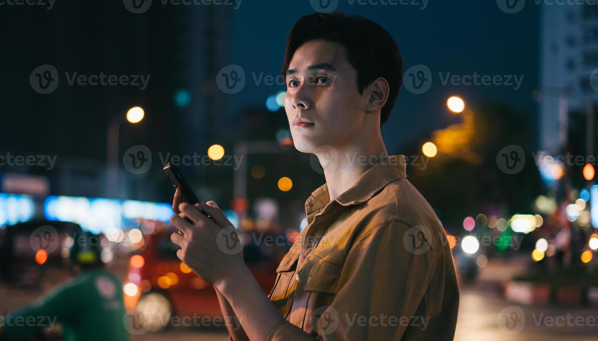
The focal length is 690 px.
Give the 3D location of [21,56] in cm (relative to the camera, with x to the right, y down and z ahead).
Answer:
(-1919, -787, 4765)

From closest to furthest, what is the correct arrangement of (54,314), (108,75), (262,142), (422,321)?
(422,321)
(54,314)
(262,142)
(108,75)

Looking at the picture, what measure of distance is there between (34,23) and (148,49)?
27910mm

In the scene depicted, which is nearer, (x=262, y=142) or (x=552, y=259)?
(x=552, y=259)

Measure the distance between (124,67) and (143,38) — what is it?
8.34 meters

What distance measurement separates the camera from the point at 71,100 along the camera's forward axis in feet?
181

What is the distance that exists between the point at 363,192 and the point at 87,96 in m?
59.3

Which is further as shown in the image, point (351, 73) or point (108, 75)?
point (108, 75)

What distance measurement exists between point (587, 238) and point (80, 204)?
122 feet

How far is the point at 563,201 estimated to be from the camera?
84.6 feet

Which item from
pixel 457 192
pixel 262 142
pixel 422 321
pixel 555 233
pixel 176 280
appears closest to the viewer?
pixel 422 321

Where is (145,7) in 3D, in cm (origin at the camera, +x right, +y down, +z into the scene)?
(-1770, -1880, 7931)

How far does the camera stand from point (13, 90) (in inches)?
1835

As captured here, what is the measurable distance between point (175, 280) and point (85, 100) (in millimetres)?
47783

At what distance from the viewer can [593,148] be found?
26834 millimetres

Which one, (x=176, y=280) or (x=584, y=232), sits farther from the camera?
(x=584, y=232)

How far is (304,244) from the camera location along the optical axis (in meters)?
1.97

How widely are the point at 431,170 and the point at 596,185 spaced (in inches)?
416

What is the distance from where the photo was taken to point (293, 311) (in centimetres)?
178

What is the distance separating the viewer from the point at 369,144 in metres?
1.94

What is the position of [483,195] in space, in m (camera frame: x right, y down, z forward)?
(13.46, 1.85, 50.32)

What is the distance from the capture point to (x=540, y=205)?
67.8m

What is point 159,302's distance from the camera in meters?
13.1
